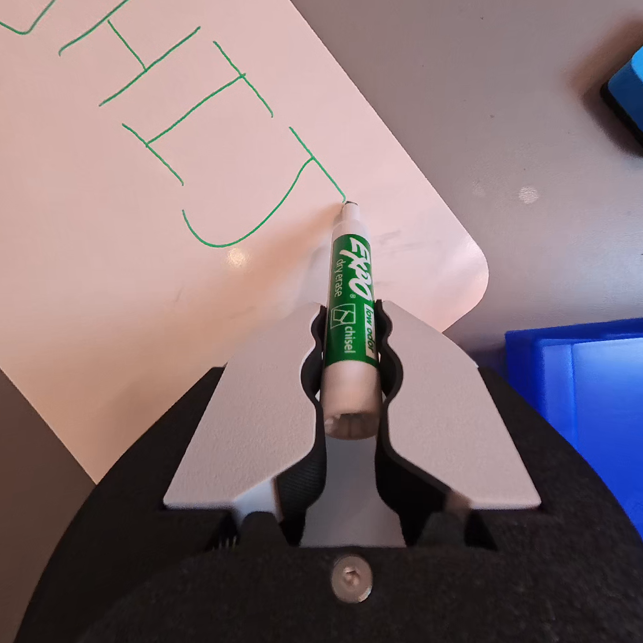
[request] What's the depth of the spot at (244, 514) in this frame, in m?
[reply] 0.064
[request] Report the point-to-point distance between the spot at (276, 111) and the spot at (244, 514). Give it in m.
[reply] 0.185
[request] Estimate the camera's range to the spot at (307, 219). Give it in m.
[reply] 0.183
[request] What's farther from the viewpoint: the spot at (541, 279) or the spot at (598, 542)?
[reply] spot at (541, 279)
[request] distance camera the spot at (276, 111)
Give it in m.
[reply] 0.184
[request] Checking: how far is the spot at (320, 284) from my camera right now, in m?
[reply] 0.183
